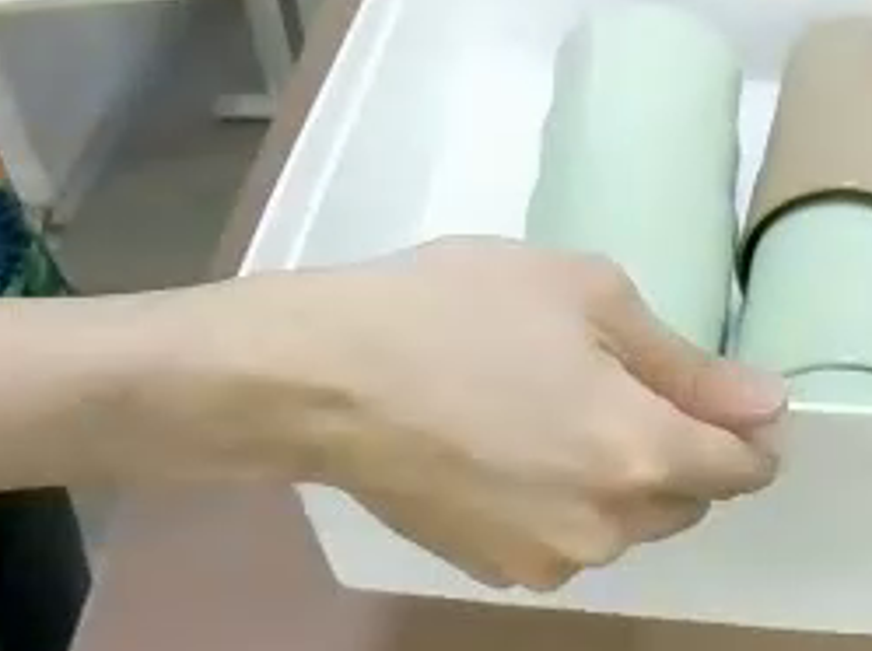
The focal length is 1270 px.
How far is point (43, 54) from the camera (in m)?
2.189
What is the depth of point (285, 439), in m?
0.318
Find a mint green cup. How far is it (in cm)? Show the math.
Location: (642, 124)
Edge pixels: (544, 150), (733, 186)
Span in the image = √((733 − 544)² + (186 − 150)²) = 192 px
Real span ≈ 7.9 cm
Depth = focal length × real span ÷ span in the image = 1270 × 7.9 ÷ 192 = 52.3 cm
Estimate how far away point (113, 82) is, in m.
2.425
